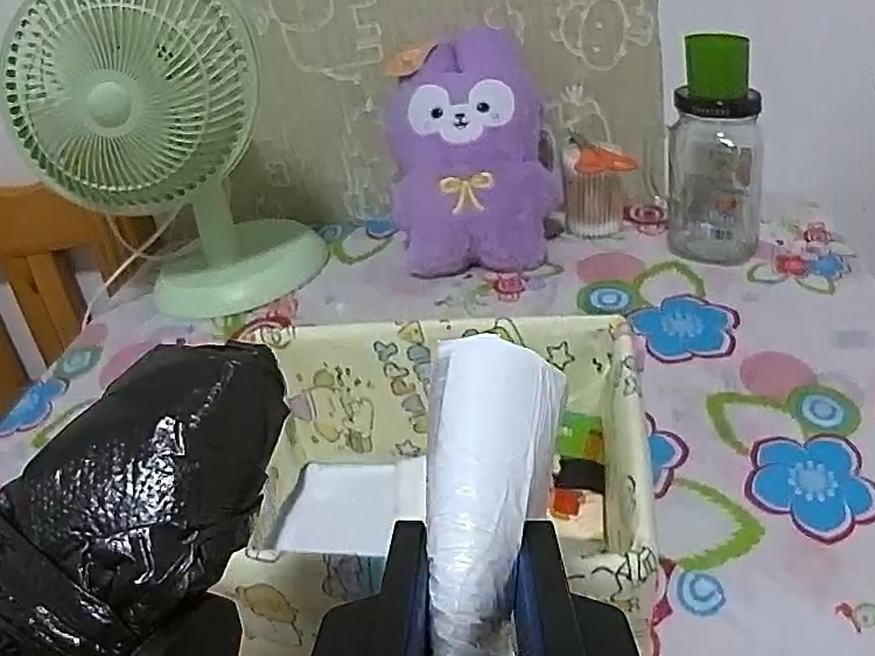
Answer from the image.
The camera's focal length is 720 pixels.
Question: To end up at the yellow cartoon-print fabric box at [355, 377], does the purple plush have to move farther from the camera or closer to it?
Answer: closer

Question: Is the yellow cartoon-print fabric box at [355, 377] down or up from the purple plush as it appears in the image?
Answer: down

